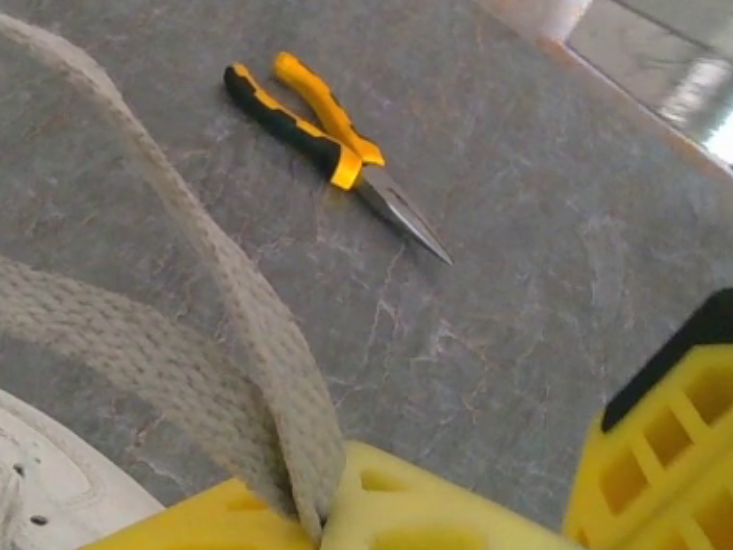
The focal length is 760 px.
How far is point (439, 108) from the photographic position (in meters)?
0.501

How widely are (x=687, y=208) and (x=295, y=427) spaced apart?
1.807 ft

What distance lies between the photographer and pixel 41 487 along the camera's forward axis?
0.590 feet

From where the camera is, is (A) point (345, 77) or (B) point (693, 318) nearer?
(B) point (693, 318)

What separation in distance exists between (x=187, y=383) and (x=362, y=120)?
39.4 centimetres

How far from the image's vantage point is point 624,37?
0.100 m

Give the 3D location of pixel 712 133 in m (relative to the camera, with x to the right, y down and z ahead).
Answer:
(0.037, -0.015, 0.082)

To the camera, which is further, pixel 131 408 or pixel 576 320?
pixel 576 320

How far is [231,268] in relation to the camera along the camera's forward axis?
0.075 meters

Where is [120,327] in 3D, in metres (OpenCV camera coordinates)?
(-0.024, 0.005, 0.073)

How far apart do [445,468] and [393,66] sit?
29.4 centimetres

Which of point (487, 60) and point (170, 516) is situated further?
point (487, 60)

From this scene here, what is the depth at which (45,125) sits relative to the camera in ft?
1.105

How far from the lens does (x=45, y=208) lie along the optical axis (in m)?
0.308

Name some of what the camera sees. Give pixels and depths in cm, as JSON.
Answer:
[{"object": "table", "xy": [322, 139], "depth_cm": 39.4}]

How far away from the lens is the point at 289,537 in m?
0.072

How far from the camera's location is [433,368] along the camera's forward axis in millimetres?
350
